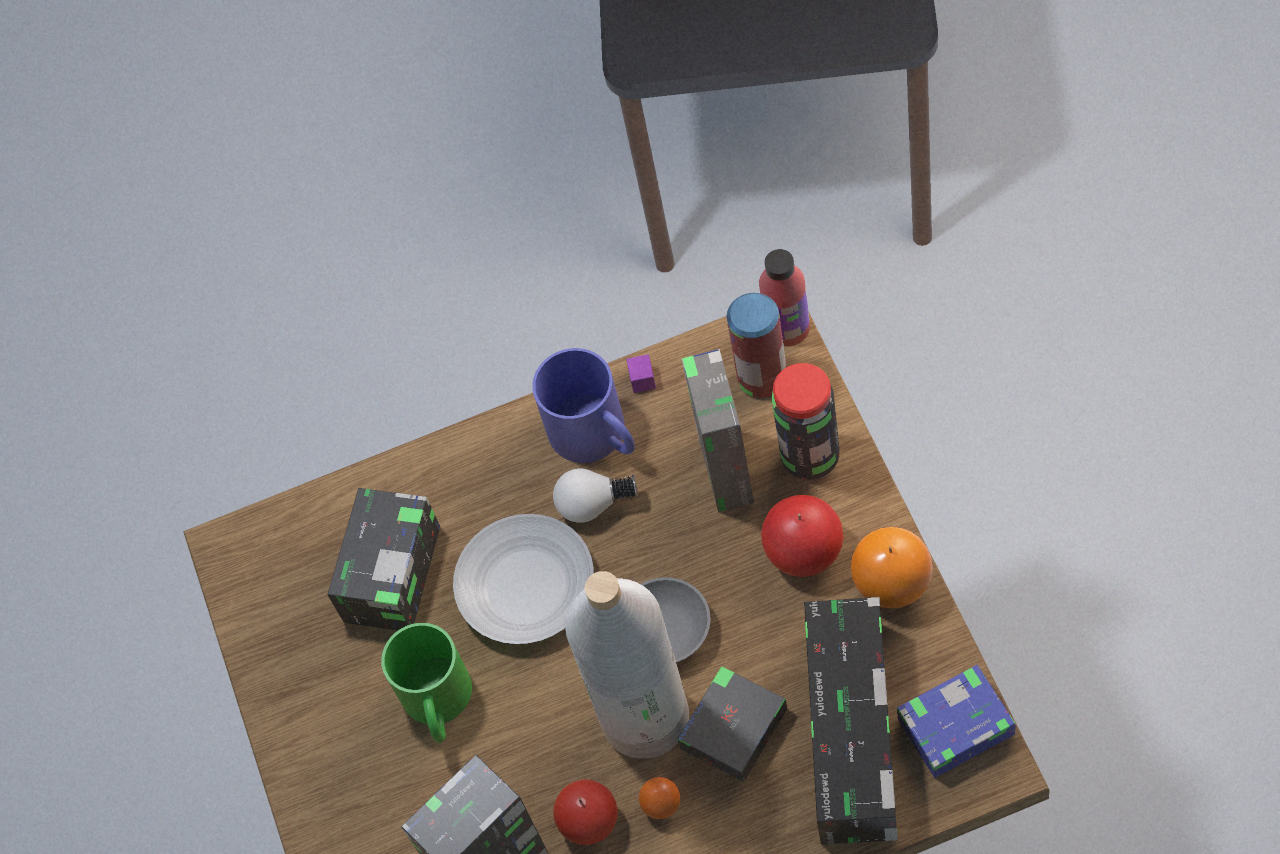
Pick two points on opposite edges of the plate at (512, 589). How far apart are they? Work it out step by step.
Physical size ≈ 14.1 cm
Edges: (488, 636), (551, 517)
Size in the image = √((551 - 488)² + (636 - 517)²) = 135 px
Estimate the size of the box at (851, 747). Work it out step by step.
Physical size ≈ 23.3 cm
Edges: (840, 599), (858, 841)
Size in the image = √((858 - 840)² + (841 - 599)²) = 243 px
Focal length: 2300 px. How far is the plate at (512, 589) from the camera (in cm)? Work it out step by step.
Depth = focal length · physical size / size in the image = 2300 · 14.1 / 135 = 240.2 cm
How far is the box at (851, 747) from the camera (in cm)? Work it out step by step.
Depth = focal length · physical size / size in the image = 2300 · 23.3 / 243 = 220.5 cm
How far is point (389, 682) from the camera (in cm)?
223.6
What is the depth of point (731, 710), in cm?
223.8
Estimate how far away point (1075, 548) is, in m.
3.116
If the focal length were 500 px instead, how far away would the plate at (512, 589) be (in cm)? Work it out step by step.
Depth = focal length · physical size / size in the image = 500 · 14.1 / 135 = 52.2 cm
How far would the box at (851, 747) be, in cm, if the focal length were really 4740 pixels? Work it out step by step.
Depth = focal length · physical size / size in the image = 4740 · 23.3 / 243 = 454.5 cm
